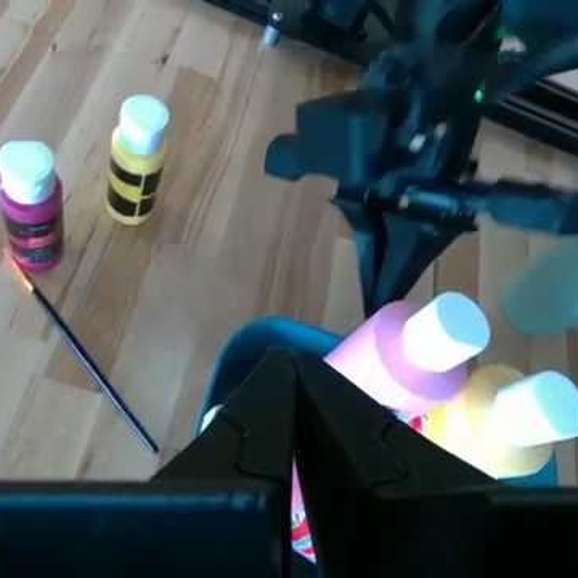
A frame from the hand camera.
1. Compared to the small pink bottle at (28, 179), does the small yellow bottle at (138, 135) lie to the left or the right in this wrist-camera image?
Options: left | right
right
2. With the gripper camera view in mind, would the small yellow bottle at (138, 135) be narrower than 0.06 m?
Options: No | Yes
Yes
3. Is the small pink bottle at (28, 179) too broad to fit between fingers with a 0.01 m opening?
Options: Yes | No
Yes
